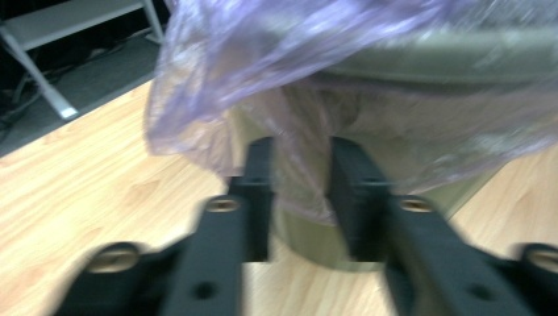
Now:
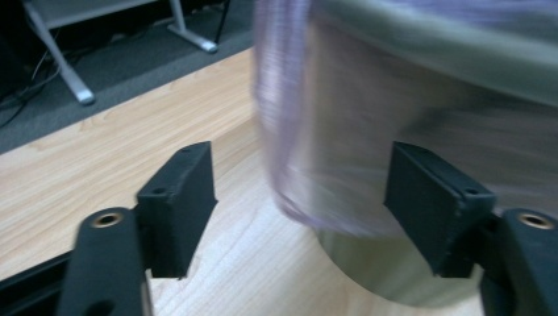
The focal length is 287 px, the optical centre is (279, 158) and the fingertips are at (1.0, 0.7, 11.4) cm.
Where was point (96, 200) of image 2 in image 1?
[59, 207]
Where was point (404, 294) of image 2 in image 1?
[339, 262]
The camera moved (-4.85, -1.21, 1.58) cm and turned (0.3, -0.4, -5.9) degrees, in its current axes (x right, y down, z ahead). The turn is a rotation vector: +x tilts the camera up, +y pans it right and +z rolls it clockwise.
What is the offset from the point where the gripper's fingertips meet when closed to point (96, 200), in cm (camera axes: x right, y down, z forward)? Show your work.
Match in image 1: (59, 207)
Lens distortion: small
Without the rotation = (59, 207) rotated by (-0.3, 0.4, 5.9) degrees = (58, 186)
Shift in x = 58 - 96 = -38 px
Pixels from centre = 58 - 279 = -221 px
Depth = (focal length · move right - pixels from centre · move ahead) / shift = (287 · (-4.85) - (-221) · 1.58) / (-38) = (-1391.95 - (-349.18)) / (-38) = -1042.77 / (-38) = 27.4 cm
Right of the camera ≈ -17.6 cm
Down from the camera ≈ 4.1 cm
From the fingertips = (right, down, depth) - fingertips = (-17.6, 4.1, 27.4) - (1.0, 0.7, 11.4) = (-18.6, 3.4, 16.0) cm
Between the fingers? no
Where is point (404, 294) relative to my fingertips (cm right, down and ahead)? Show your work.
Match in image 1: (339, 262)
Lens distortion: small
Without the rotation = (339, 262) rotated by (-0.3, 0.4, 5.9) degrees = (330, 270)
Shift in x = 330 - 404 = -74 px
Pixels from centre = 330 - 279 = 51 px
Depth = (focal length · move right - pixels from centre · move ahead) / shift = (287 · (-4.85) - 51 · 1.58) / (-74) = (-1391.95 - 80.58) / (-74) = -1472.53 / (-74) = 19.9 cm
Right of the camera ≈ 8.8 cm
Down from the camera ≈ 9.5 cm
From the fingertips = (right, down, depth) - fingertips = (8.8, 9.5, 19.9) - (1.0, 0.7, 11.4) = (7.8, 8.8, 8.5) cm
Between the fingers? no
